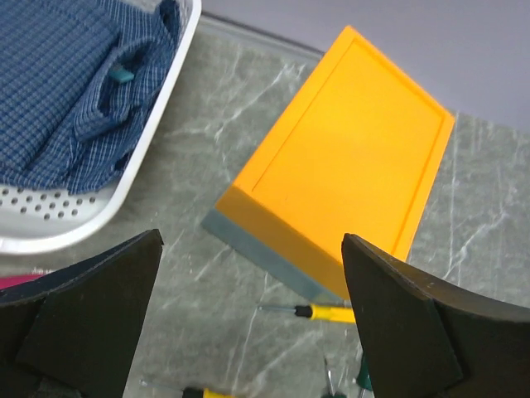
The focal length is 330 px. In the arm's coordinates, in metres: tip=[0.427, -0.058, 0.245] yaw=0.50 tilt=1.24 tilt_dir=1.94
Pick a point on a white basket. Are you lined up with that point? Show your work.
White basket: at (41, 221)
Spot straight below the gripper: (181, 282)
Offset right in the image: about -0.142 m
Offset up in the image: about 0.050 m
Image right, in the arm's axes = (cos(yaw), sin(yaw)) = (cos(0.50), sin(0.50)) = (0.878, 0.479)
Image up, in the arm's axes = (-sin(yaw), cos(yaw)) = (-0.479, 0.878)
Move = offset right * image right + offset up * image up = -0.142 * (0.878, 0.479) + 0.050 * (-0.479, 0.878) = (-0.149, -0.024) m
New position = tip + move = (0.427, -0.058) + (-0.149, -0.024) = (0.278, -0.082) m
Length of the move = sqrt((-0.149)^2 + (-0.024)^2) = 0.151 m
Lined up (within 0.02 m)? 0.151 >= 0.02, so no
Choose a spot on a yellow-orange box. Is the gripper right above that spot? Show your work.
Yellow-orange box: at (349, 161)
Spot straight below the gripper: (181, 282)
Offset right in the image: about 0.117 m
Offset up in the image: about 0.100 m
Image right, in the arm's axes = (cos(yaw), sin(yaw)) = (cos(0.50), sin(0.50)) = (0.878, 0.479)
Image up, in the arm's axes = (-sin(yaw), cos(yaw)) = (-0.479, 0.878)
Move = offset right * image right + offset up * image up = 0.117 * (0.878, 0.479) + 0.100 * (-0.479, 0.878) = (0.055, 0.144) m
New position = tip + move = (0.427, -0.058) + (0.055, 0.144) = (0.482, 0.086) m
Length of the move = sqrt(0.055^2 + 0.144^2) = 0.154 m
Lined up (within 0.02 m)? 0.154 >= 0.02, so no
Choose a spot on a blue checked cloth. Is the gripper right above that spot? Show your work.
Blue checked cloth: at (85, 153)
Spot straight below the gripper: (181, 282)
Offset right in the image: about -0.113 m
Offset up in the image: about 0.120 m
Image right, in the arm's axes = (cos(yaw), sin(yaw)) = (cos(0.50), sin(0.50)) = (0.878, 0.479)
Image up, in the arm's axes = (-sin(yaw), cos(yaw)) = (-0.479, 0.878)
Move = offset right * image right + offset up * image up = -0.113 * (0.878, 0.479) + 0.120 * (-0.479, 0.878) = (-0.157, 0.051) m
New position = tip + move = (0.427, -0.058) + (-0.157, 0.051) = (0.270, -0.007) m
Length of the move = sqrt((-0.157)^2 + 0.051^2) = 0.165 m
Lined up (within 0.02 m)? 0.165 >= 0.02, so no
